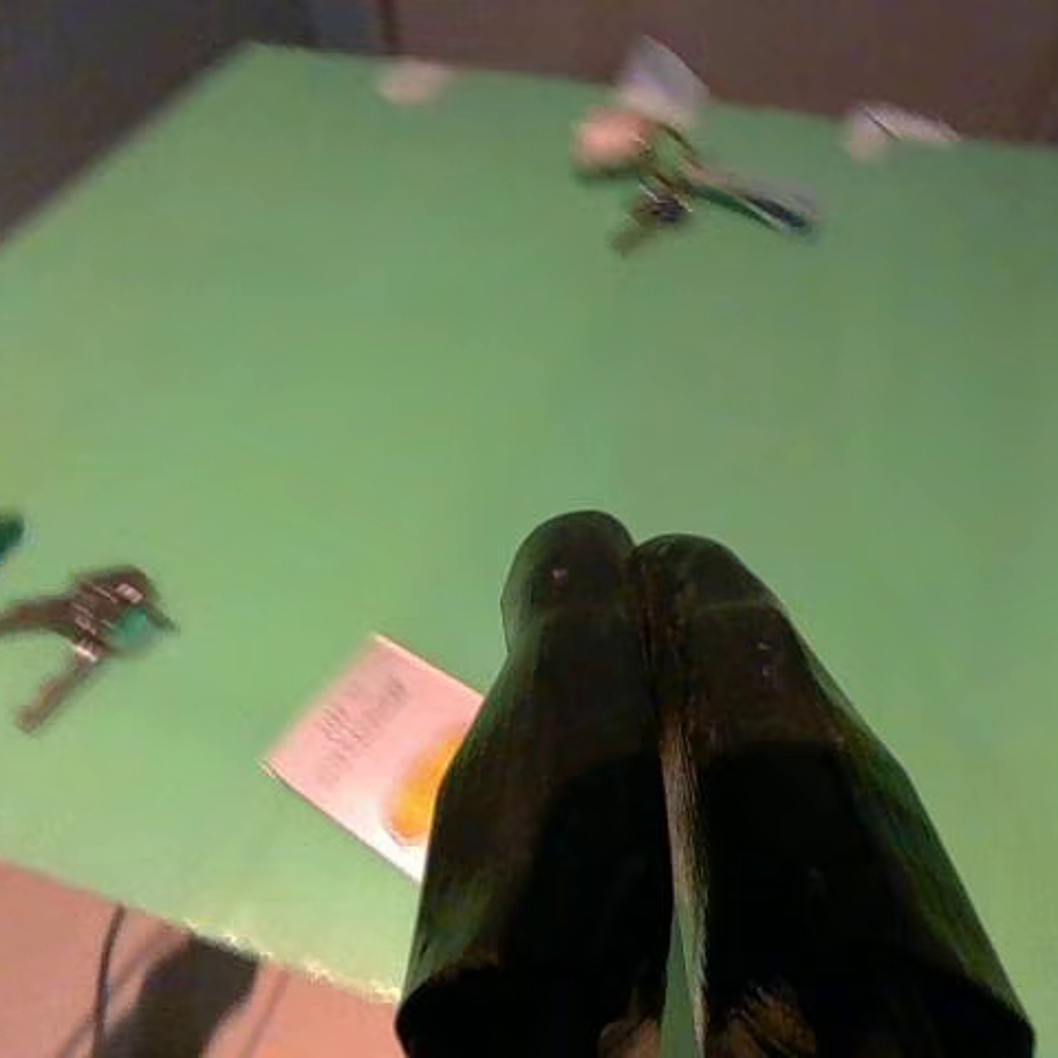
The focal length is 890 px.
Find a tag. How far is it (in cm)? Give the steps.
Pixel: (371, 750)
Endpoints: (340, 822), (448, 674)
Size in the image = √((448 - 340)² + (822 - 674)²) = 183 px
Physical size ≈ 5.2 cm
Depth = focal length · physical size / size in the image = 890 · 5.2 / 183 = 25.3 cm
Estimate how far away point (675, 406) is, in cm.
34.3
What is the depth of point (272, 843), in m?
0.245
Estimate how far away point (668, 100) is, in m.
0.481
